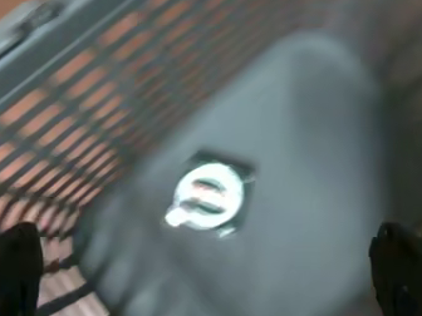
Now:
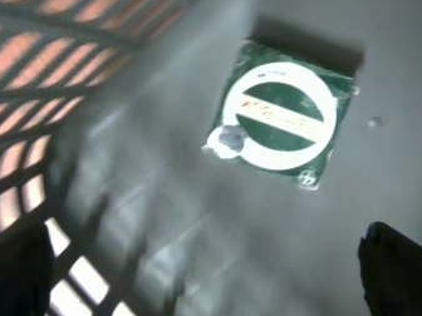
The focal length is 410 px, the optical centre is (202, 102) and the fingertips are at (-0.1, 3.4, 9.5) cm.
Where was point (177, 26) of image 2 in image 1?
[153, 150]
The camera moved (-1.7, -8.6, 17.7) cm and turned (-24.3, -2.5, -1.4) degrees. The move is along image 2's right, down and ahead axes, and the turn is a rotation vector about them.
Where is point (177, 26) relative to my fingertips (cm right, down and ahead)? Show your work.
Same point in image 1: (153, 150)
Lens distortion: small
Without the rotation = (153, 150) rotated by (24.3, 2.5, 1.4) degrees = (171, -29)
Parallax in y = -29 - 26 = -55 px
Pixels from centre = -29 - 102 = -131 px
Depth = (focal length * move down - pixels from centre * move ahead) / parallax = (410 * (-8.6) - (-131) * 17.7) / (-55) = (-3526 - (-2318.7)) / (-55) = -1207.3 / (-55) = 22.0 cm
Right of the camera = (x - centre x) * depth / focal length = (177 - 202) * 22.0 / 410 = -1.3 cm
Down from the camera = (y - centre y) * depth / focal length = (26 - 102) * 22.0 / 410 = -4.1 cm
Offset = (right, down, depth) - fingertips = (-1.3, -4.1, 22.0) - (-0.1, 3.4, 9.5) = (-1.2, -7.5, 12.5) cm
Is that point where the fingertips would close? no
